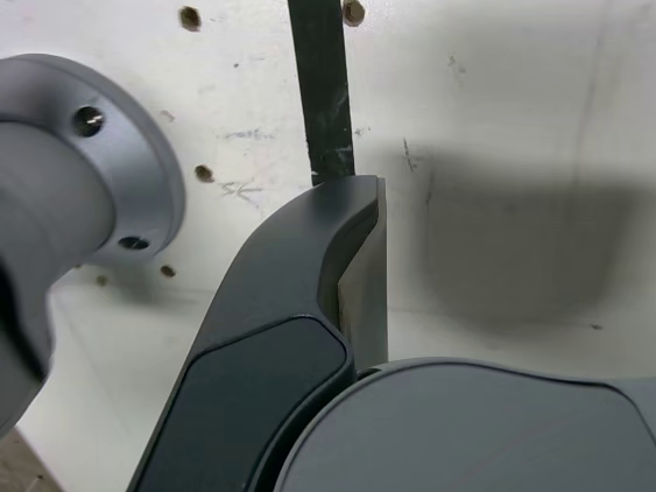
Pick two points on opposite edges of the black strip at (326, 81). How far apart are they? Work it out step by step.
Actual size: about 1.9 cm
Endpoints: (299, 84), (347, 80)
Size in the image = sqrt((347 - 299)^2 + (84 - 80)^2) = 48 px
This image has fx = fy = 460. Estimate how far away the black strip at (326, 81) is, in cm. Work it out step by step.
Distance from the camera = focal length * actual size / size in the image = 460 * 1.9 / 48 = 18.2 cm
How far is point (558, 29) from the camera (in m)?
0.149
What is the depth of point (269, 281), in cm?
8.4
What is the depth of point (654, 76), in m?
0.151
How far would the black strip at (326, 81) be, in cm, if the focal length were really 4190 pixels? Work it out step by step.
Distance from the camera = focal length * actual size / size in the image = 4190 * 1.9 / 48 = 165.9 cm
